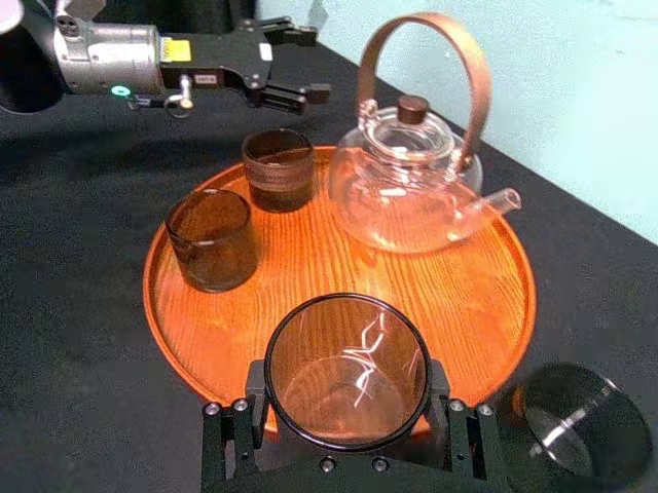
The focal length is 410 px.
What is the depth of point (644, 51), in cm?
35.9
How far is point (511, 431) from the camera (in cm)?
23.2
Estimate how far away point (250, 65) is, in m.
0.37
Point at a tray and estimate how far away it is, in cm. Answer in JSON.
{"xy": [473, 298], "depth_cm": 33.9}
